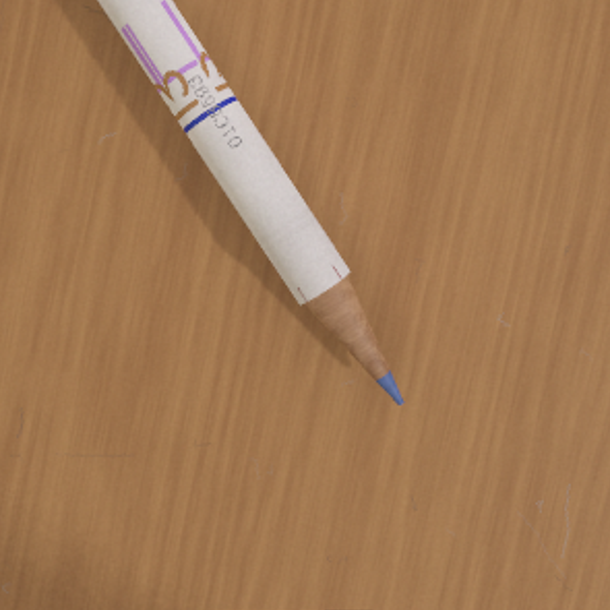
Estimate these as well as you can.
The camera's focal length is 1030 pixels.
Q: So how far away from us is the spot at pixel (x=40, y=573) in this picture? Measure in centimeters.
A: 22.4
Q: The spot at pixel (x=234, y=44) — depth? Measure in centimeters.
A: 20.7
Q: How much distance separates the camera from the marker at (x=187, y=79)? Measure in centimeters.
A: 19.6
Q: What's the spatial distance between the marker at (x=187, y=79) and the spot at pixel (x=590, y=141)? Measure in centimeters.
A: 8.2
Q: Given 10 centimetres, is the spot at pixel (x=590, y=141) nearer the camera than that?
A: nope
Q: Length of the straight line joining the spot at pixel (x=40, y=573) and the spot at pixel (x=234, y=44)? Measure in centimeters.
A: 11.9
